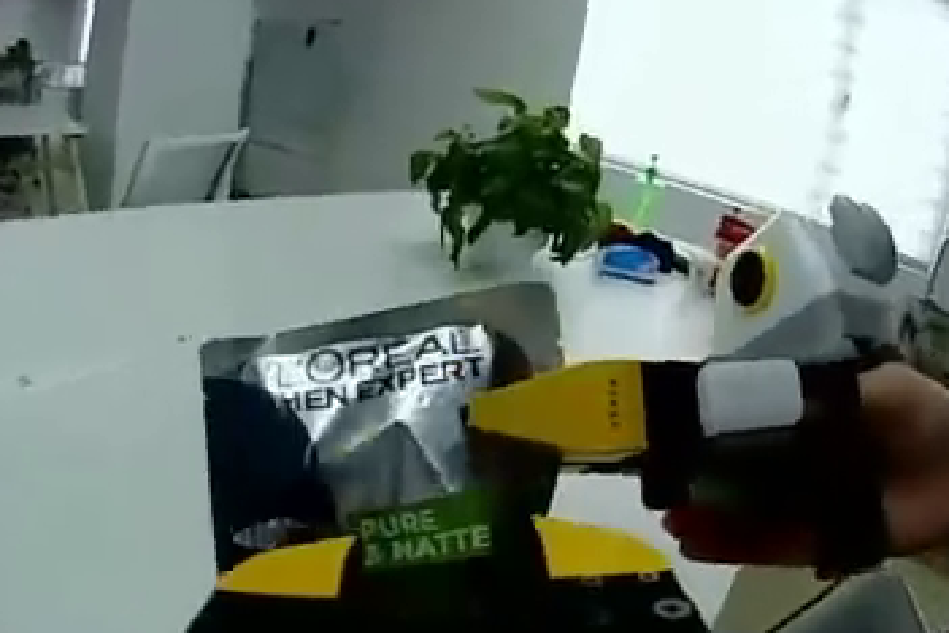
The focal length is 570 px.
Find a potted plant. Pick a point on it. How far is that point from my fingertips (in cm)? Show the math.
Where the fingertips would meet: at (405, 484), depth ≈ 12.4 cm
Potted plant: at (528, 179), depth ≈ 97.7 cm
Ahead = object depth - fingertip depth = 97.7 - 12.4 = 85.3 cm
Right of the fingertips ≈ 19.8 cm
Down from the fingertips ≈ -19.9 cm
Distance = √(ahead² + right² + down²) = √(85.3² + 19.8² + (-19.9)²) = 89.8 cm
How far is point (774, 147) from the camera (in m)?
1.966
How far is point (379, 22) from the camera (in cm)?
306.9
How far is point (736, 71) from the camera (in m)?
2.013
